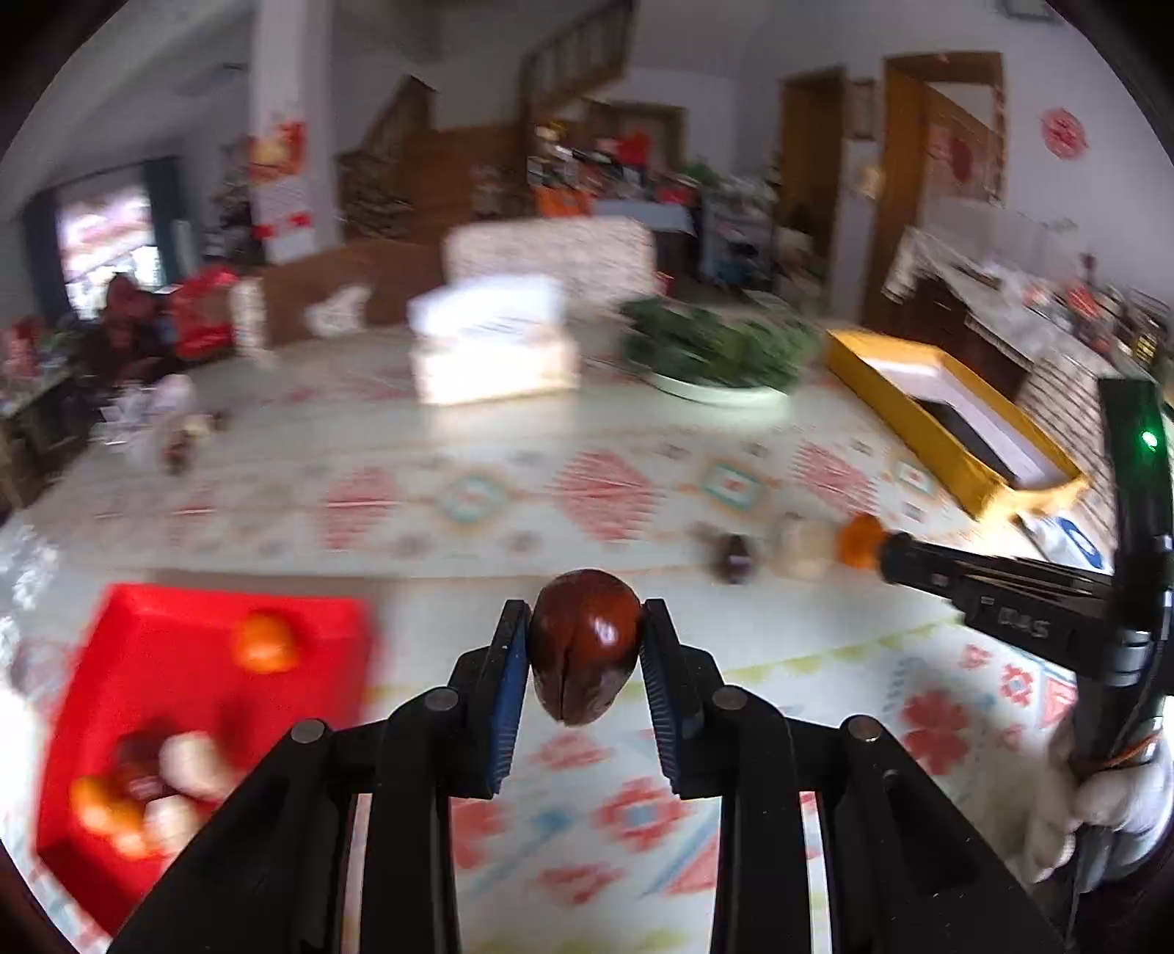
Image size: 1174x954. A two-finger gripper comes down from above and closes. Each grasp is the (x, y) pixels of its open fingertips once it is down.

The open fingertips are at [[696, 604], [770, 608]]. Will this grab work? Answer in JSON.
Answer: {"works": false, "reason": "misses"}

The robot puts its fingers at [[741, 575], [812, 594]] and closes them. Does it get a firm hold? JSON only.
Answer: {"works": false, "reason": "finger_hits_object"}

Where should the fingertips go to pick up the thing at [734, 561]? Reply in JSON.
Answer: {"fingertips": [[697, 557], [768, 580]]}

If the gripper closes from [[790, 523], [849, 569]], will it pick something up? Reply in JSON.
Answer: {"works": false, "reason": "blocked"}

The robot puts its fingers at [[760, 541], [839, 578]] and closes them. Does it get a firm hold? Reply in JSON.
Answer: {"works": true}

